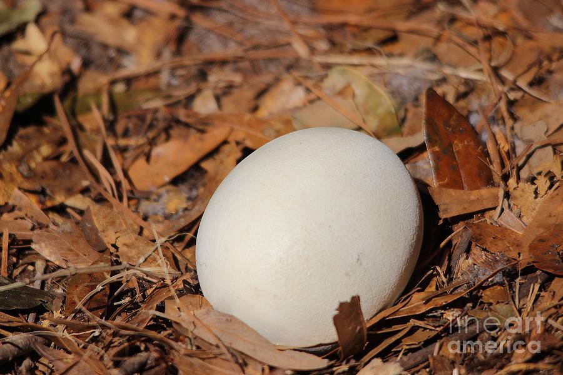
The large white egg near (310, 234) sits 213 mm from the camera.
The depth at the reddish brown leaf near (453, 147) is 255 mm.
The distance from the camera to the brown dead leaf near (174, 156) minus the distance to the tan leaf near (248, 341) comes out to 73 mm.
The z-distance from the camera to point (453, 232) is 245 mm.
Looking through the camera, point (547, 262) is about 230 mm away.
